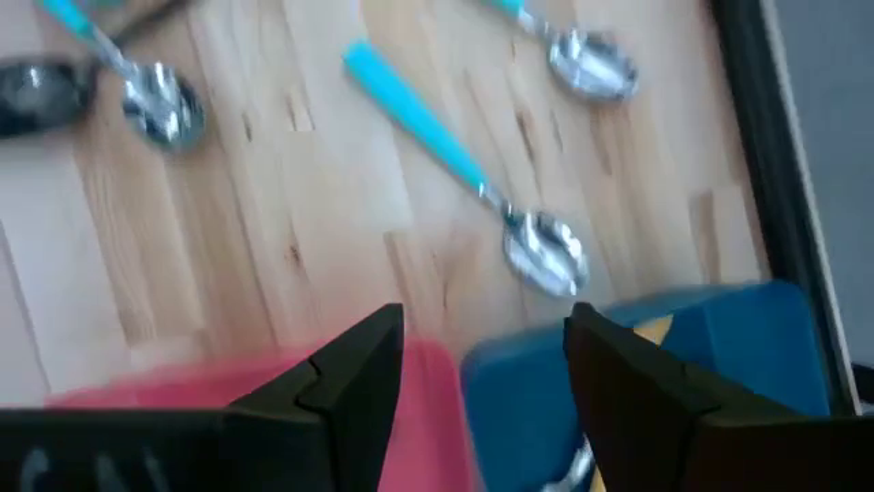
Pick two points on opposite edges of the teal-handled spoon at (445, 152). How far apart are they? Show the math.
Physical size ≈ 19.1 cm
Opposite edges: (346, 53), (581, 288)
Size in pixels = √((581 - 346)² + (288 - 53)²) = 332 px
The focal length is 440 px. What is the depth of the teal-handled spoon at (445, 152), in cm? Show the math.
Distance = focal length · physical size / size in pixels = 440 · 19.1 / 332 = 25.3 cm
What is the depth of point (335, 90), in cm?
26.0
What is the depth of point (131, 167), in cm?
24.6
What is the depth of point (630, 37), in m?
0.284
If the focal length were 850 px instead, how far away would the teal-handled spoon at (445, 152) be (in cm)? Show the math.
Distance = focal length · physical size / size in pixels = 850 · 19.1 / 332 = 48.9 cm
